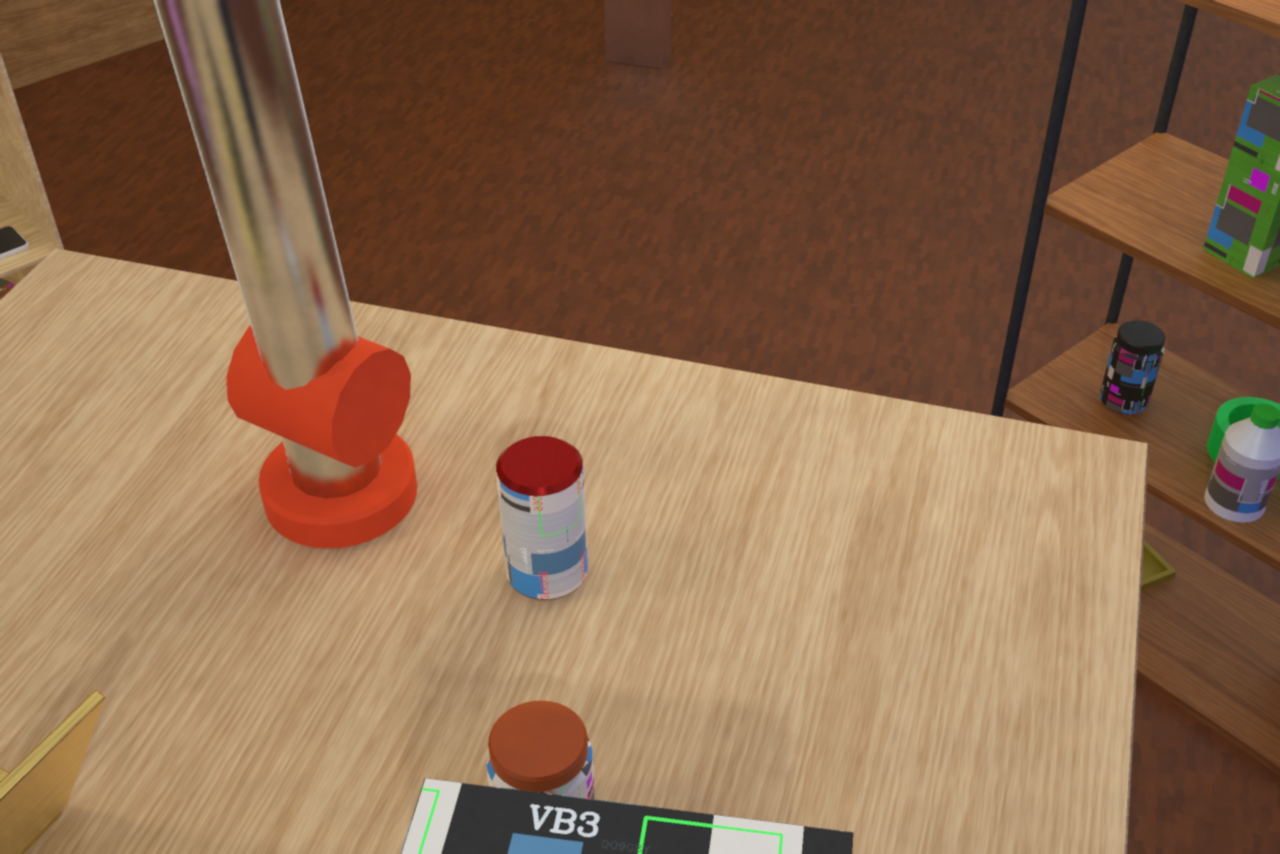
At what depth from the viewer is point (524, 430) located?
51.41 inches

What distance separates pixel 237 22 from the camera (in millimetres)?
903

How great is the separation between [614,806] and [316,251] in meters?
0.518

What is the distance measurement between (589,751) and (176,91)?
8.693ft

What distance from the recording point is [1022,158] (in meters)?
2.966

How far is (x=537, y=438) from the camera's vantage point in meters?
1.113

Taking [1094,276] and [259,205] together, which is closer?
[259,205]

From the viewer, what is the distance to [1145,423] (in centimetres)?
186.7

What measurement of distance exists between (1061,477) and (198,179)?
2.165m

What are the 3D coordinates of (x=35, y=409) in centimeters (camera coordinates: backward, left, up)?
(-133.4, 55.5, 1.6)

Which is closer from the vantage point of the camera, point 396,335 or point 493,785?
point 493,785

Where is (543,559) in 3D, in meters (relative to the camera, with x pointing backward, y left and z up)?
(-1.116, 0.074, -0.102)

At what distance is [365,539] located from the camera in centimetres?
119.4

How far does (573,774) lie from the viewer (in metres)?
0.924

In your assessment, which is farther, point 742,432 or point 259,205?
point 742,432

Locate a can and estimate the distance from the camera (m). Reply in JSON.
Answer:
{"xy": [543, 516], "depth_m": 1.086}

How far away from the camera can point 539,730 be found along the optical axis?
939mm

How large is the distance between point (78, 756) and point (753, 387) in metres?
0.678
